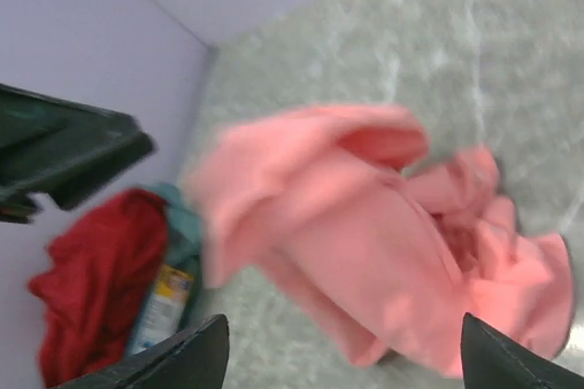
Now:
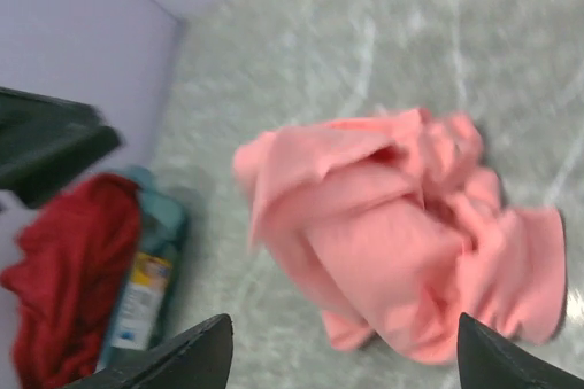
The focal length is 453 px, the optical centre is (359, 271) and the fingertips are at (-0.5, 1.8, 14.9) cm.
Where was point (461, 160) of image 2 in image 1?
[479, 188]
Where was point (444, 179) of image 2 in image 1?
[462, 206]
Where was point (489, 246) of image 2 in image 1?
[505, 270]
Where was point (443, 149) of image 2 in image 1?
[462, 178]
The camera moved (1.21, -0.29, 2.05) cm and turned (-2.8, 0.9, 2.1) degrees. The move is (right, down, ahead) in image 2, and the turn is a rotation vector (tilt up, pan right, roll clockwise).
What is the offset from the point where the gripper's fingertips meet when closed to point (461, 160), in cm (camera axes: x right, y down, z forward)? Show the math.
In image 1: (479, 188)
Lens distortion: small
Without the rotation = (479, 188) rotated by (2.8, -0.9, -2.1) degrees = (469, 161)
Parallax in x = 469 - 461 = 8 px, too small to triangulate
Estimated depth ≈ 36.5 cm
Right of the camera = (x - centre x) × depth / focal length = (461 - 359) × 36.5 / 453 = 8.2 cm
Down from the camera = (y - centre y) × depth / focal length = (160 - 271) × 36.5 / 453 = -8.9 cm
Offset = (right, down, depth) - fingertips = (8.2, -8.9, 36.5) - (-0.5, 1.8, 14.9) = (8.7, -10.7, 21.6) cm
If I closed now, would that point be between the fingertips? no
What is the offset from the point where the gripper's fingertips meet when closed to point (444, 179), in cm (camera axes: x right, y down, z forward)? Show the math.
In image 1: (462, 206)
Lens distortion: small
Without the rotation = (462, 206) rotated by (2.8, -0.9, -2.1) degrees = (453, 180)
Parallax in x = 453 - 444 = 9 px, too small to triangulate
Estimated depth ≈ 36.4 cm
Right of the camera = (x - centre x) × depth / focal length = (444 - 359) × 36.4 / 453 = 6.8 cm
Down from the camera = (y - centre y) × depth / focal length = (179 - 271) × 36.4 / 453 = -7.4 cm
Offset = (right, down, depth) - fingertips = (6.8, -7.4, 36.4) - (-0.5, 1.8, 14.9) = (7.3, -9.2, 21.5) cm
If I closed now, would that point be between the fingertips? no
